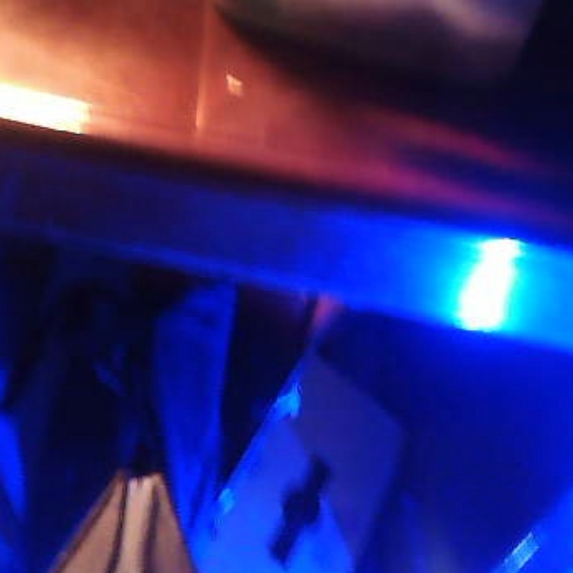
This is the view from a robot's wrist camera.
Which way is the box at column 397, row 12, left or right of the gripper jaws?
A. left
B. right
B
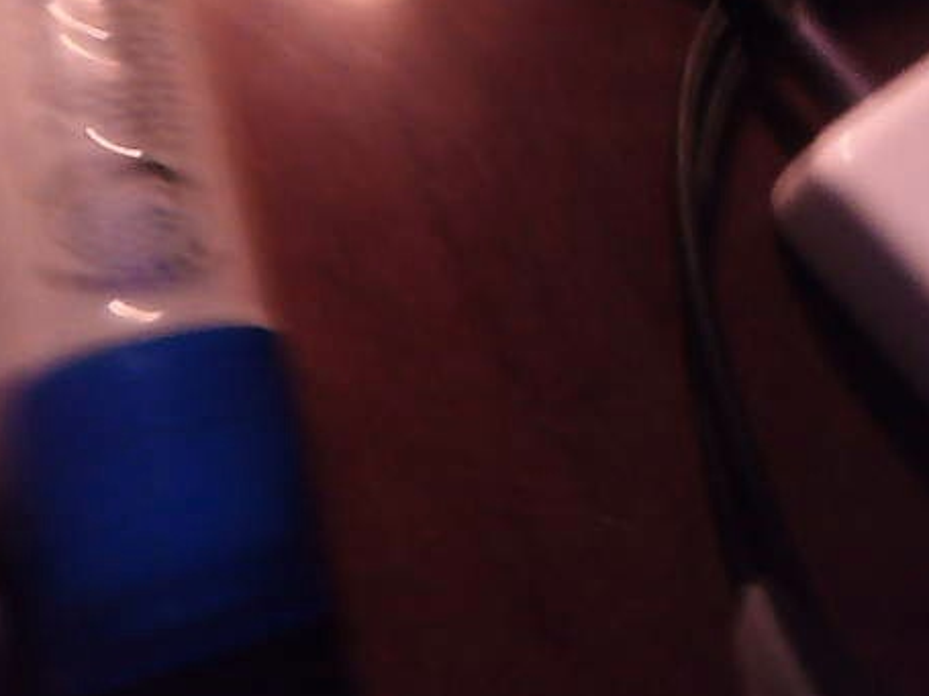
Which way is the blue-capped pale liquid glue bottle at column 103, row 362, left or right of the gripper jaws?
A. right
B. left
B
